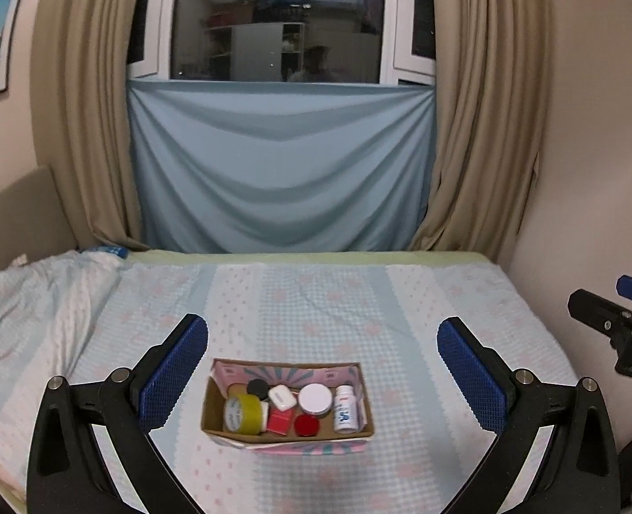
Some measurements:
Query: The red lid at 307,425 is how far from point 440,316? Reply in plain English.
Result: Point 440,316 and the red lid at 307,425 are 52.8 cm apart.
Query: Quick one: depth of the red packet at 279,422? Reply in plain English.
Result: The camera sees the red packet at 279,422 at a depth of 47.6 cm.
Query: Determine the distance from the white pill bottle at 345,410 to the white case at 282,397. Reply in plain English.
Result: A string stretched from the white pill bottle at 345,410 to the white case at 282,397 would measure 13.0 cm.
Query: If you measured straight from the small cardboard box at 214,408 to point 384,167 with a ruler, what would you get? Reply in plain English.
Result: The small cardboard box at 214,408 and point 384,167 sit about 100.1 cm from each other.
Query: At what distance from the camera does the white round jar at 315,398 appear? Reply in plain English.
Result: The white round jar at 315,398 appears at a camera distance of 51.5 cm.
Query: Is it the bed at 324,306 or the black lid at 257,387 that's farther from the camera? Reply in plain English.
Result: Of the bed at 324,306 and the black lid at 257,387, the camera is farther from the bed.
